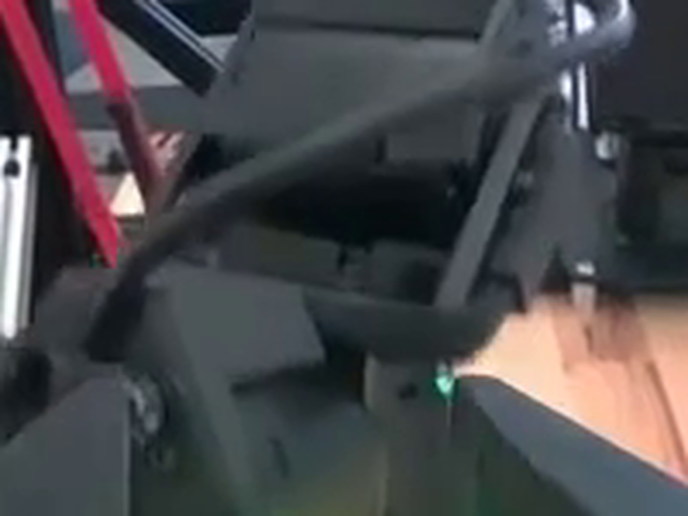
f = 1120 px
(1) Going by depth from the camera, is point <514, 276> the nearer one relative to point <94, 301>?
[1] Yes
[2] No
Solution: [2] No
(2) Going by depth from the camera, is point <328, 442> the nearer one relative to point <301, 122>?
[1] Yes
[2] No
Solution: [1] Yes
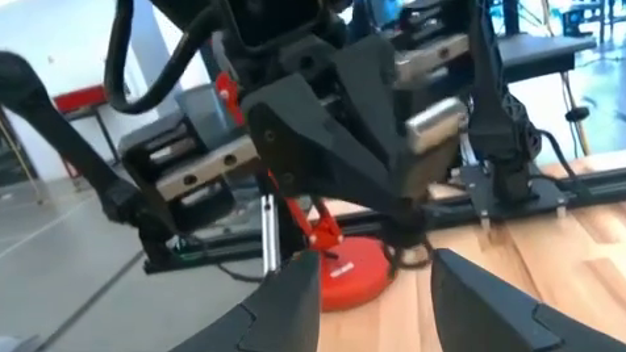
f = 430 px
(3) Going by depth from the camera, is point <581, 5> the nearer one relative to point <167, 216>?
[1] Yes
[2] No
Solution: [2] No
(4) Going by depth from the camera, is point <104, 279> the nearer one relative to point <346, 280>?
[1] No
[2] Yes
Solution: [1] No
